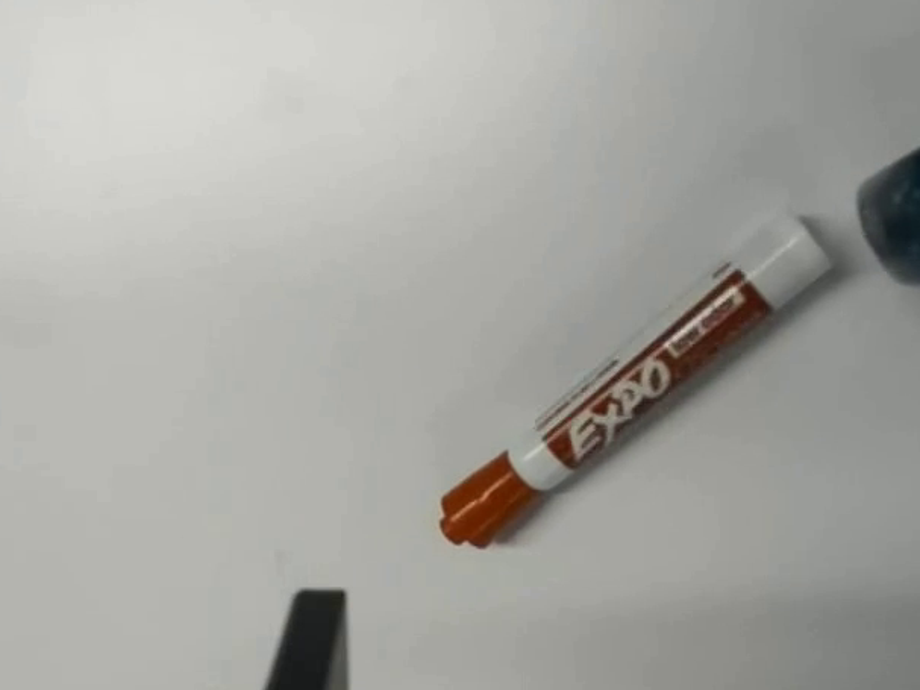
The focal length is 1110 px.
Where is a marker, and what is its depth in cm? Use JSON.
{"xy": [646, 390], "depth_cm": 28.3}
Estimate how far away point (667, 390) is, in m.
0.282
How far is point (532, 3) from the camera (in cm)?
28.2
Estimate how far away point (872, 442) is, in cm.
28.2
